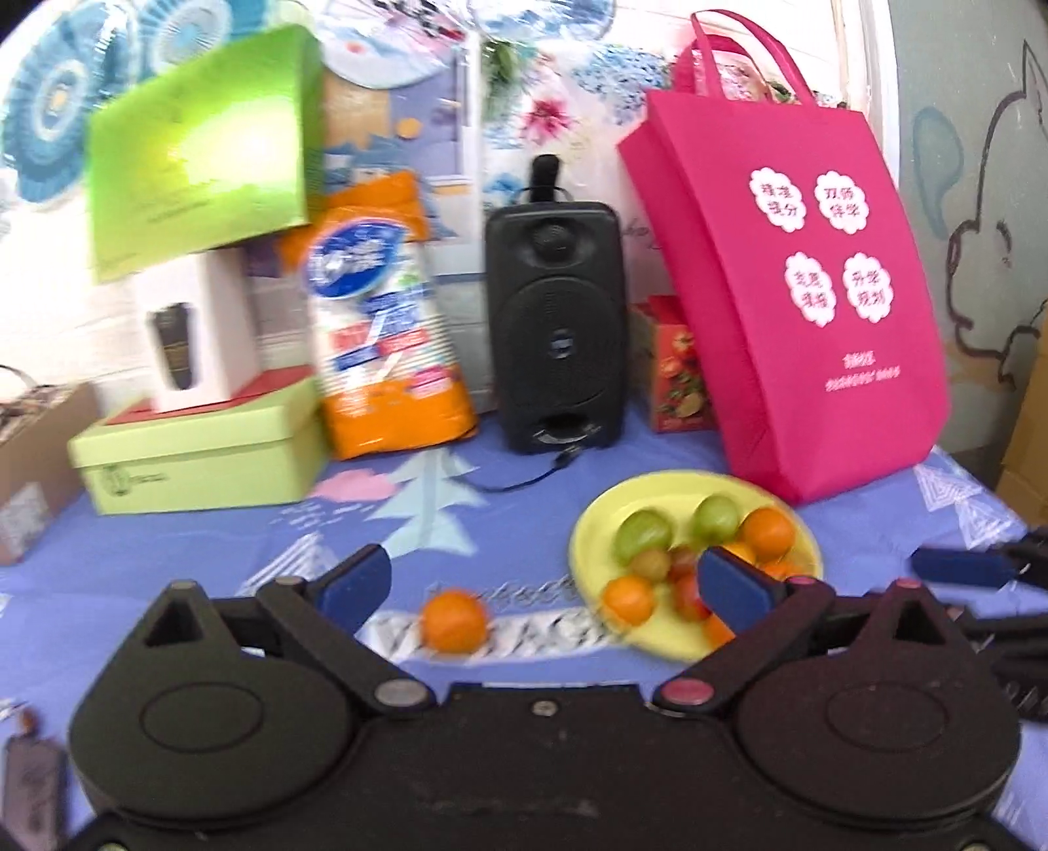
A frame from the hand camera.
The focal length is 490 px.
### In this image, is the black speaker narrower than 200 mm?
yes

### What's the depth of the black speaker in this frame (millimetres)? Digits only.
404

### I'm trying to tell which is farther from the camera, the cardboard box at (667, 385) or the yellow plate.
cardboard box

